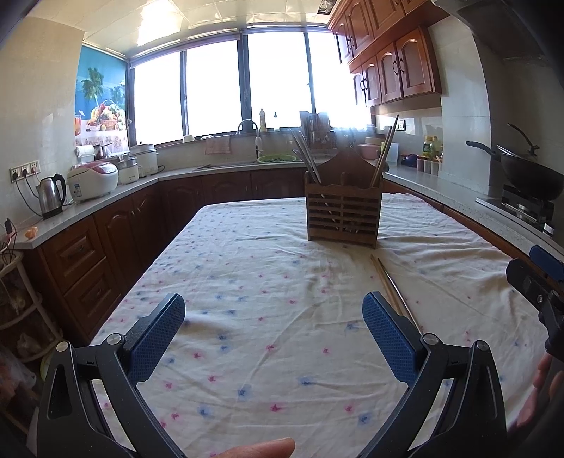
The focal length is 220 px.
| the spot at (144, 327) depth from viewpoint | 7 cm |
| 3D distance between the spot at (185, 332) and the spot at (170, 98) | 242 cm |
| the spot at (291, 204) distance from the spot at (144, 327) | 61 cm |
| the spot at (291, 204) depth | 66 cm |
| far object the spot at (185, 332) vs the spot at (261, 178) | the spot at (261, 178) |
